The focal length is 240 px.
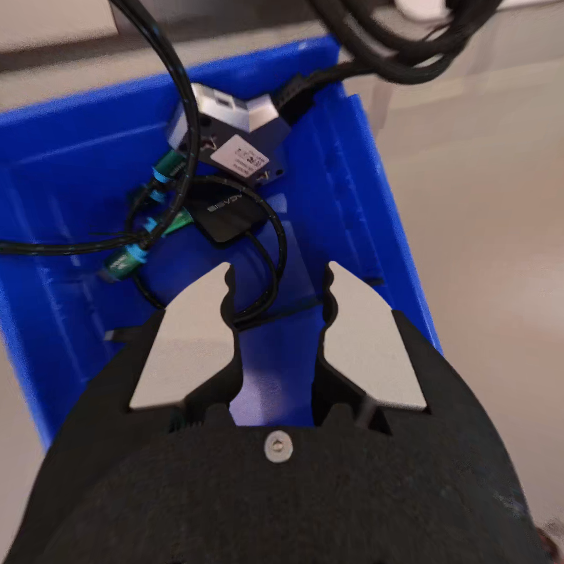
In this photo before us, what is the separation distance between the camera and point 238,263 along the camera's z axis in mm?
224

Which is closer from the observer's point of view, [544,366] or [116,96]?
[116,96]

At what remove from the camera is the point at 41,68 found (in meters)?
0.21

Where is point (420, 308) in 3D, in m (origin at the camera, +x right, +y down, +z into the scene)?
(0.081, 0.016, 0.138)

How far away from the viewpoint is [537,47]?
0.26 meters

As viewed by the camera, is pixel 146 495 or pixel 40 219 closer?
pixel 146 495

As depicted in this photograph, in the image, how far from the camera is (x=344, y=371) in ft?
0.22

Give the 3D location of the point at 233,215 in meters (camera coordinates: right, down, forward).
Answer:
(-0.039, -0.054, 0.191)

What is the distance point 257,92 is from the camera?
0.477 ft

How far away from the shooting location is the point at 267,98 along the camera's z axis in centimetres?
14.0

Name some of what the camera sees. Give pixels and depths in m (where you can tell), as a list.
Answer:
- blue plastic bin (76, 146): 0.144 m
- thick black braided cable (381, 65)
- flat black plastic adapter (228, 213): 0.191 m

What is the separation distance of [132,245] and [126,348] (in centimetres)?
11.7

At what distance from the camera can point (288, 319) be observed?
0.750ft

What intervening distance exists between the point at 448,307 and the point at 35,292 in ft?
1.09

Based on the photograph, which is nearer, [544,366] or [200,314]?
[200,314]

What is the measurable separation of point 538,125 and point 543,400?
29.9cm

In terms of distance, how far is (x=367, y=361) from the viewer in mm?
71

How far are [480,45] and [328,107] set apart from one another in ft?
0.82
